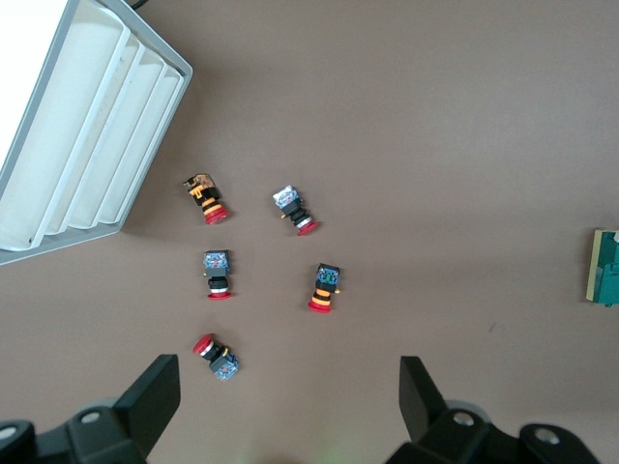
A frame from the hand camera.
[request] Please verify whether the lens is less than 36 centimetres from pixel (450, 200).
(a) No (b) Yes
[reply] a
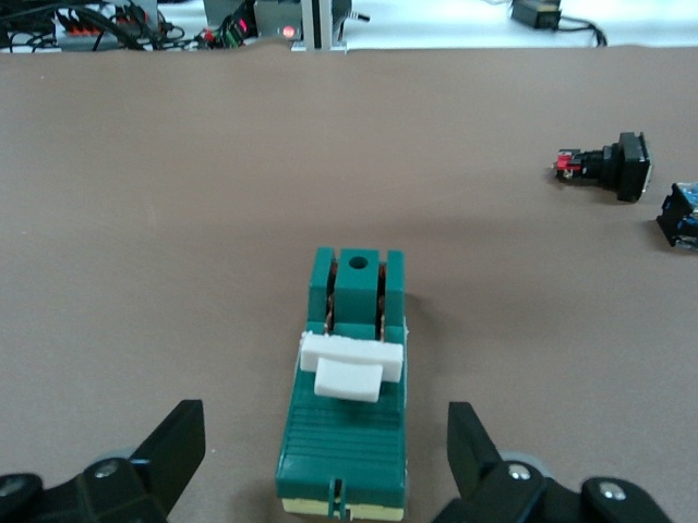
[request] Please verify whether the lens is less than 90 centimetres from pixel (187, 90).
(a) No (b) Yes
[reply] b
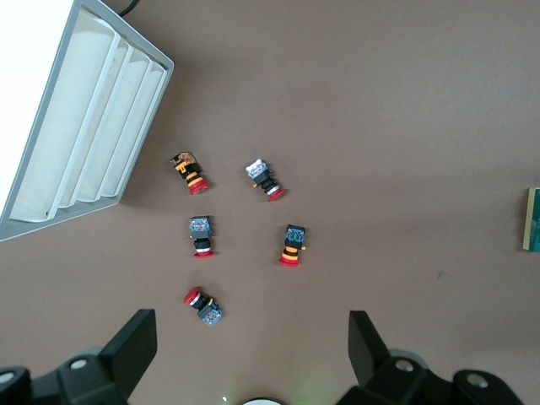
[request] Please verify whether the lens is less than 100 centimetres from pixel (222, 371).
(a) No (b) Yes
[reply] b
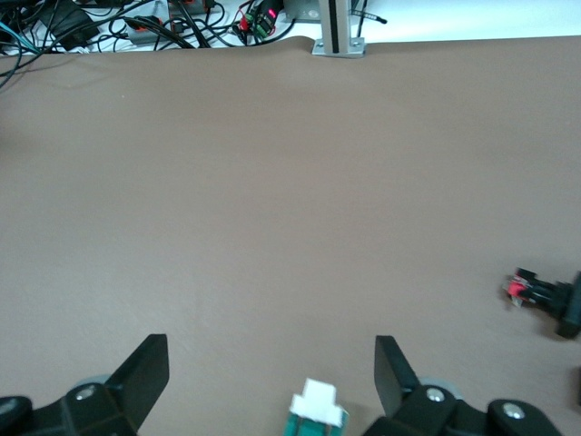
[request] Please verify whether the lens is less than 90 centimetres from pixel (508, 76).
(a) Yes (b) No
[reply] a
